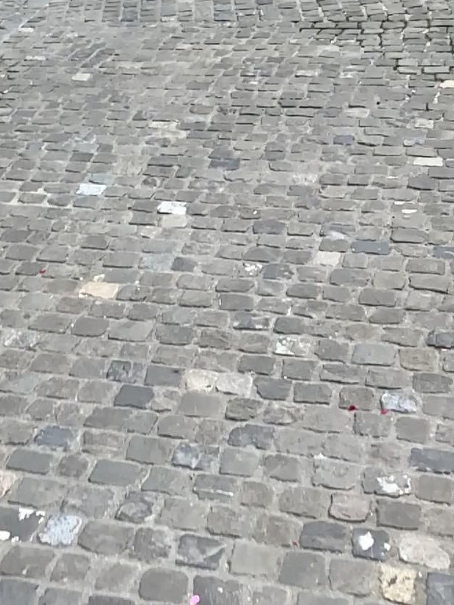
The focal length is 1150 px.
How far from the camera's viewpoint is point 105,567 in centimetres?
221

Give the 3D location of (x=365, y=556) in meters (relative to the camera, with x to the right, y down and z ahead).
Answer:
(0.27, 0.49, 2.26)

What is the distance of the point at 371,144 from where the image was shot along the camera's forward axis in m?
4.30

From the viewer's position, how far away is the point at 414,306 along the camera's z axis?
125 inches

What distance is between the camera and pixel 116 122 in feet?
15.0

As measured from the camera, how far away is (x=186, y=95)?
4.86 meters

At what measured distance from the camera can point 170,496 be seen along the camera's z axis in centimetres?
241

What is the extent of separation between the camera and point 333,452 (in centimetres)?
256

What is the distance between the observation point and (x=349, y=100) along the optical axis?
4755 mm

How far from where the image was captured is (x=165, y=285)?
3291 millimetres
